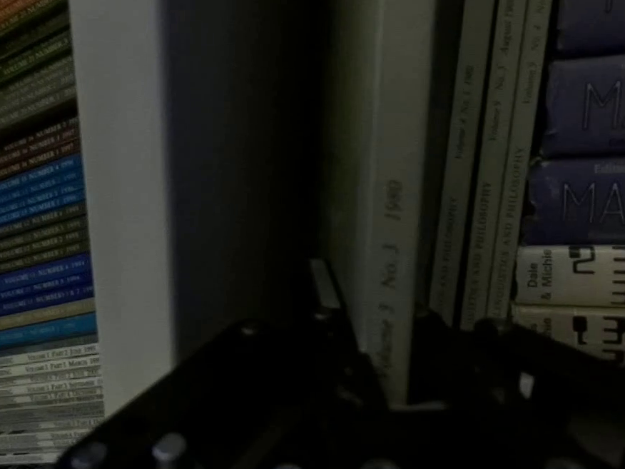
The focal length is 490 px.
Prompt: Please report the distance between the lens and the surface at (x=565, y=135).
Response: 21.9 cm

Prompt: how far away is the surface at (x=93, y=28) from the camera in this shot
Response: 10.4 cm

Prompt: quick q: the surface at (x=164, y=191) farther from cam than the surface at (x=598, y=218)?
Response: Nope

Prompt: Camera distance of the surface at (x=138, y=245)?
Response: 11.6 cm

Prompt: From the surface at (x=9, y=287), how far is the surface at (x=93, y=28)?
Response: 23.4 cm

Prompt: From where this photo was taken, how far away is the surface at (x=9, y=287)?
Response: 27.8 cm

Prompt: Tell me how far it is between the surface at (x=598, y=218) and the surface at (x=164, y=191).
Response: 19.2 cm

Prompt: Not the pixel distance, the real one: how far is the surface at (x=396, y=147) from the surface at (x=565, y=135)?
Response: 14.8 cm

